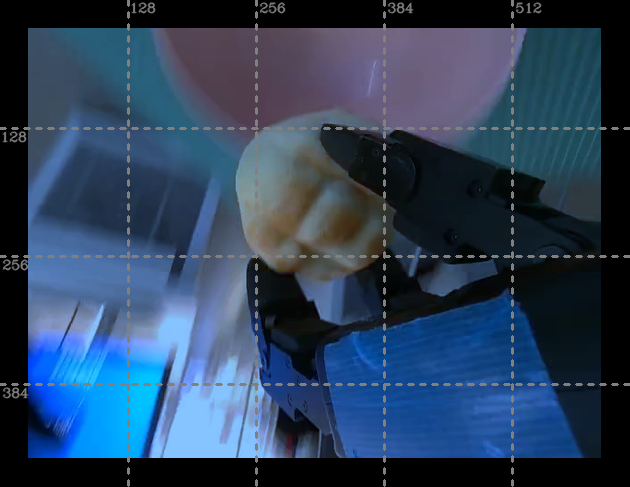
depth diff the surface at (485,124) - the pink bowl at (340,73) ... 67 millimeters
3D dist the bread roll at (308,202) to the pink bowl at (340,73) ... 173 millimeters
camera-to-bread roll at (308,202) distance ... 129 millimeters
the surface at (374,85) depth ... 255 millimeters
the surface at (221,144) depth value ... 397 millimeters
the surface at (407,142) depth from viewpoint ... 93 millimeters
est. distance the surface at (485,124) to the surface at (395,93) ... 130 millimeters
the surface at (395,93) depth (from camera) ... 247 millimeters
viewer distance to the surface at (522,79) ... 284 millimeters
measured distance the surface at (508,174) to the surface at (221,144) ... 369 millimeters
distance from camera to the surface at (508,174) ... 72 millimeters
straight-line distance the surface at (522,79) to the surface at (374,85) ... 131 millimeters
